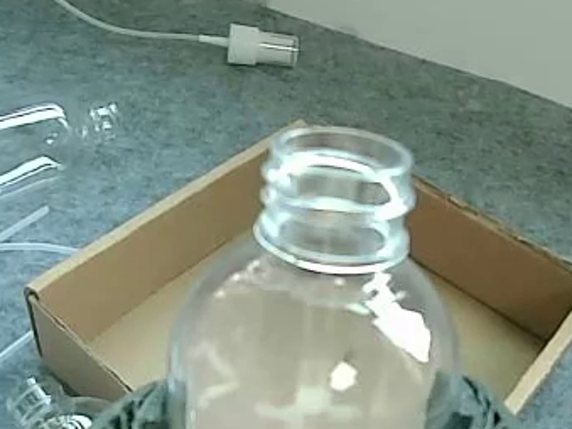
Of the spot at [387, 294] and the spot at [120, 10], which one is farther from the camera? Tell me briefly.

The spot at [120, 10].

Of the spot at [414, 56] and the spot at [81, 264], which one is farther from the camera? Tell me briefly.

The spot at [414, 56].

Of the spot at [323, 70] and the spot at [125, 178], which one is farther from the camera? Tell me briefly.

The spot at [323, 70].

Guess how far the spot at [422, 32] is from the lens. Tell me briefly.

The camera is 481 millimeters from the spot at [422, 32].

